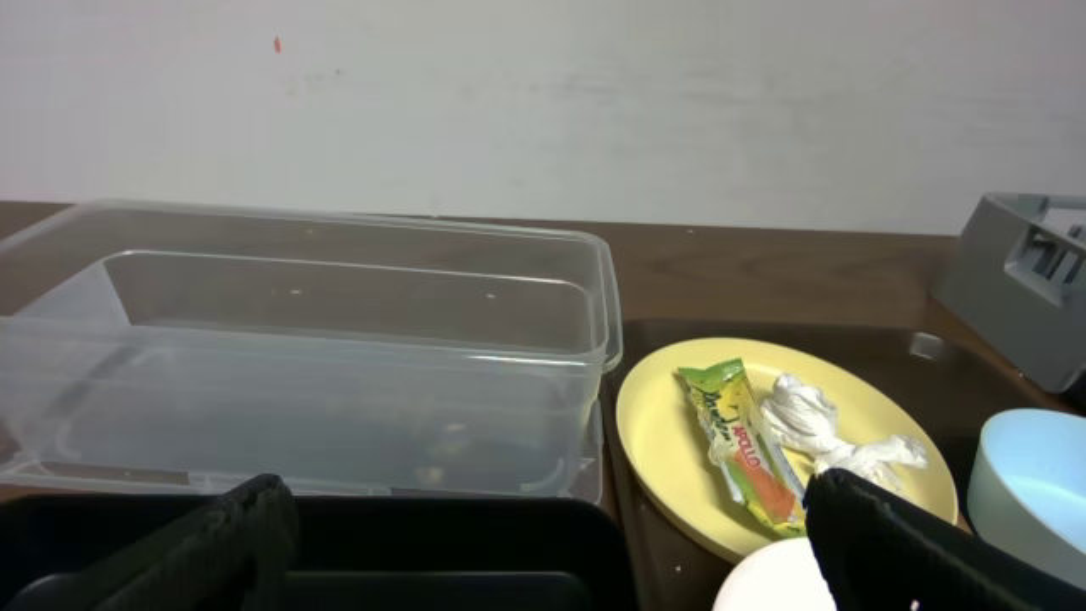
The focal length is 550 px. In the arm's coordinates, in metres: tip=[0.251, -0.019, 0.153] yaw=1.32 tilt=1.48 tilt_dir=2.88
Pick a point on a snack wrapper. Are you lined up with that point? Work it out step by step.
Snack wrapper: at (744, 450)
Spot straight below the gripper: below the image
Offset right in the image ≈ 0.123 m
Offset up in the image ≈ 0.156 m
Image right, in the arm's axes = (cos(yaw), sin(yaw)) = (cos(1.32), sin(1.32)) = (0.248, 0.969)
Image up, in the arm's axes = (-sin(yaw), cos(yaw)) = (-0.969, 0.248)
Move = offset right × image right + offset up × image up = 0.123 × (0.248, 0.969) + 0.156 × (-0.969, 0.248) = (-0.121, 0.158) m
Goal = tip + move = (0.251, -0.019) + (-0.121, 0.158) = (0.130, 0.139) m
Length of the move = √((-0.121)² + 0.158²) = 0.199 m
Lined up (within 0.02 m)? 0.199 ≥ 0.02, so no
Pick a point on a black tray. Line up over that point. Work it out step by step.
Black tray: at (929, 374)
Spot straight below the gripper: below the image
Offset right in the image ≈ 0.304 m
Offset up in the image ≈ 0.263 m
Image right, in the arm's axes = (cos(yaw), sin(yaw)) = (cos(1.32), sin(1.32)) = (0.248, 0.969)
Image up, in the arm's axes = (-sin(yaw), cos(yaw)) = (-0.969, 0.248)
Move = offset right × image right + offset up × image up = 0.304 × (0.248, 0.969) + 0.263 × (-0.969, 0.248) = (-0.179, 0.360) m
Goal = tip + move = (0.251, -0.019) + (-0.179, 0.360) = (0.072, 0.341) m
Length of the move = √((-0.179)² + 0.360²) = 0.402 m
Already lined up (within 0.02 m)? 0.402 ≥ 0.02, so no
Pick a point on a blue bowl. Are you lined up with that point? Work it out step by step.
Blue bowl: at (1020, 467)
Spot straight below the gripper: below the image
Offset right in the image ≈ 0.287 m
Offset up in the image ≈ 0.156 m
Image right, in the arm's axes = (cos(yaw), sin(yaw)) = (cos(1.32), sin(1.32)) = (0.248, 0.969)
Image up, in the arm's axes = (-sin(yaw), cos(yaw)) = (-0.969, 0.248)
Move = offset right × image right + offset up × image up = 0.287 × (0.248, 0.969) + 0.156 × (-0.969, 0.248) = (-0.080, 0.317) m
Goal = tip + move = (0.251, -0.019) + (-0.080, 0.317) = (0.171, 0.298) m
Length of the move = √((-0.080)² + 0.317²) = 0.327 m
Lined up (within 0.02 m)? 0.327 ≥ 0.02, so no
